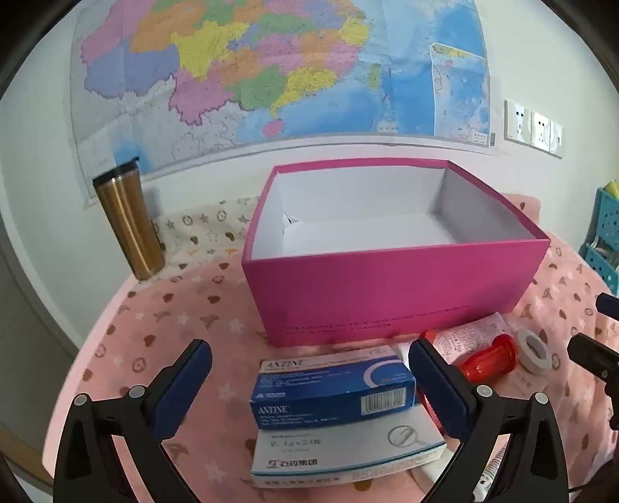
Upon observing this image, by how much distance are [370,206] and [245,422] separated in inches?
13.90

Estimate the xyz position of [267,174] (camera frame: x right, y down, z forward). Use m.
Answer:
(-0.074, -0.167, 0.386)

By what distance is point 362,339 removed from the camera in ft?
0.71

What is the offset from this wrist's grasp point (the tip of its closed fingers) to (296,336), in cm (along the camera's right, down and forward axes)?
(-1.2, 2.5, 8.2)

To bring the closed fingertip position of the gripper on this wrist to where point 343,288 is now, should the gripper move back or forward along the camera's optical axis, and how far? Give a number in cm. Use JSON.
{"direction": "forward", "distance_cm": 4.4}

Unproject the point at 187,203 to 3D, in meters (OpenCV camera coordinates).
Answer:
(-0.242, -0.134, 0.416)

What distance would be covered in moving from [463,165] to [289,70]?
0.35 metres

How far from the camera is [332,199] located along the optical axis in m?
0.37

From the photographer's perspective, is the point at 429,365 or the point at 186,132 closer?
the point at 429,365

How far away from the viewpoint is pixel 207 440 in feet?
0.47

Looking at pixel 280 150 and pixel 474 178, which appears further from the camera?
pixel 280 150

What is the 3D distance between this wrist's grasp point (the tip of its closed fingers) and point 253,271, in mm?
62

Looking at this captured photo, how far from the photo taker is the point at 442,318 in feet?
0.67

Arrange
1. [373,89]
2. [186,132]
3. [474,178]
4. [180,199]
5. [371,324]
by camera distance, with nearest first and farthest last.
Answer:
[371,324] < [474,178] < [373,89] < [186,132] < [180,199]

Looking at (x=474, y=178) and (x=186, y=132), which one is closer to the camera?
(x=474, y=178)

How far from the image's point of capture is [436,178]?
13.52 inches

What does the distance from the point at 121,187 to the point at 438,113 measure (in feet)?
1.73

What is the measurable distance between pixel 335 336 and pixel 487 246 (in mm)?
154

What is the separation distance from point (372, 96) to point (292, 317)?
353 millimetres

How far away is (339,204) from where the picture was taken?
380 millimetres

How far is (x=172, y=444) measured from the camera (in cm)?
13.6

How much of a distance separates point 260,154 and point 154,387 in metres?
0.38

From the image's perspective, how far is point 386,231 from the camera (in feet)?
1.13

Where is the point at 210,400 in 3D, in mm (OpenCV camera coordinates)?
(-86, 112, 173)

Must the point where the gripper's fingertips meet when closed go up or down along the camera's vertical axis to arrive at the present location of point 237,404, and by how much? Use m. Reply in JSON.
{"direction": "down", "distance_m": 0.076}

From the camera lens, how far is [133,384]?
0.18 meters

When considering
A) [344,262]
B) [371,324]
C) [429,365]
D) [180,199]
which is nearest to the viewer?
[429,365]
